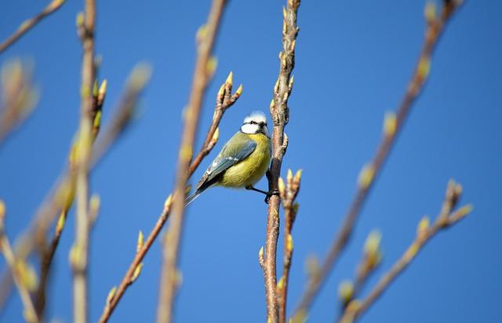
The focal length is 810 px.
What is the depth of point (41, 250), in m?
0.313
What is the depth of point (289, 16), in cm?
51.2
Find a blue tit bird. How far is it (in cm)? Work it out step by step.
Pixel: (240, 159)
Edge pixels: (187, 204), (266, 118)
Size in the image = sqrt((266 - 187)^2 + (204 - 118)^2) = 117 px
True size ≈ 10.0 cm
Depth = focal length * true size / size in the image = 810 * 10.0 / 117 = 69.2 cm
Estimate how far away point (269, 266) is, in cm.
41.5
